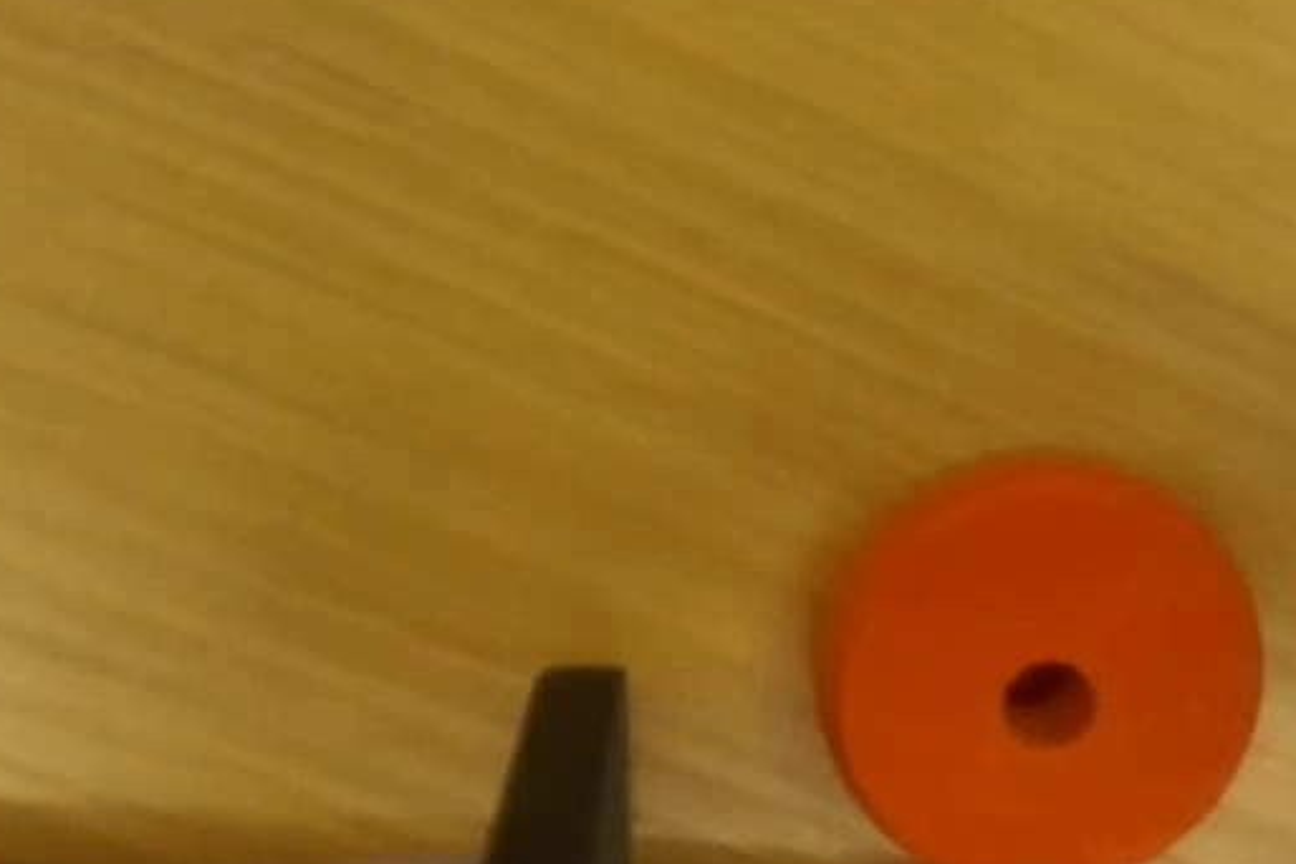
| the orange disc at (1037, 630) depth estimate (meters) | 0.15 |
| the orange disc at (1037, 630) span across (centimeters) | 4 |
